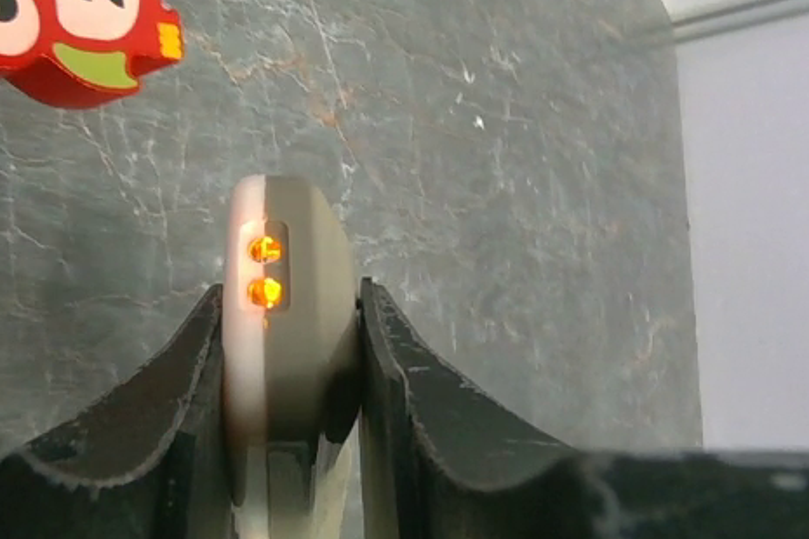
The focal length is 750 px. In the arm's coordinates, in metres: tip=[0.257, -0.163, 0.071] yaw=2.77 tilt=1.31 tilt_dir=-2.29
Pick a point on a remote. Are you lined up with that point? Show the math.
Remote: pixel (284, 228)
Spot straight below the gripper: (101, 329)
Offset right in the image ≈ -0.026 m (as if seen from straight overhead; perspective puts the point's pixel right of the landing spot)
Offset up in the image ≈ 0.009 m
Image right, in the arm's axes = (cos(yaw), sin(yaw)) = (cos(2.77), sin(2.77)) = (-0.932, 0.363)
Image up, in the arm's axes = (-sin(yaw), cos(yaw)) = (-0.363, -0.932)
Move = offset right · image right + offset up · image up = -0.026 · (-0.932, 0.363) + 0.009 · (-0.363, -0.932) = (0.021, -0.018) m
Target = tip + move = (0.257, -0.163) + (0.021, -0.018) = (0.278, -0.181) m
Length of the move = √(0.021² + (-0.018)²) = 0.028 m
Lined up (within 0.02 m)? 0.028 ≥ 0.02, so no
